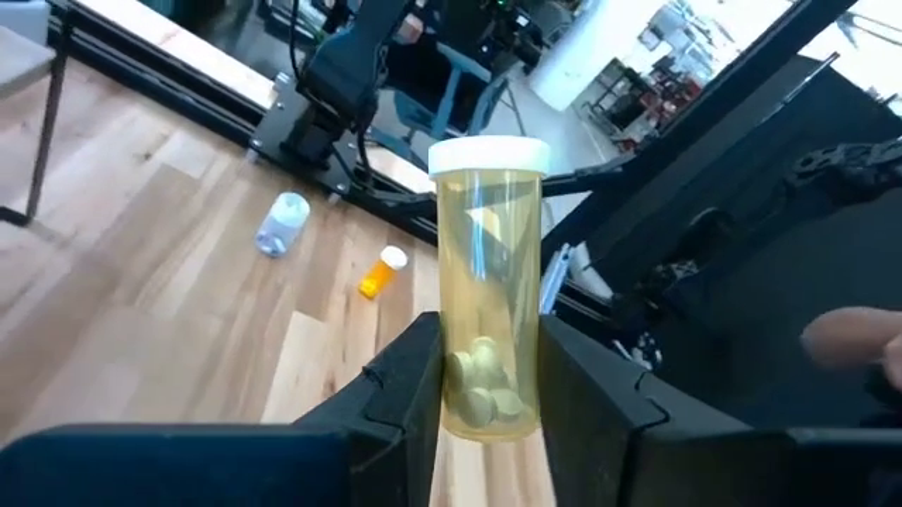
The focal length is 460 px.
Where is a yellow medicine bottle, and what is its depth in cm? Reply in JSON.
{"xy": [486, 168], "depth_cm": 9.4}
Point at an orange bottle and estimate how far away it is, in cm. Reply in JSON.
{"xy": [389, 265], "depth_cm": 48.3}
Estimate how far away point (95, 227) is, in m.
0.368
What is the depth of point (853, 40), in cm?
311.8
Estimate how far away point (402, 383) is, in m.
0.070
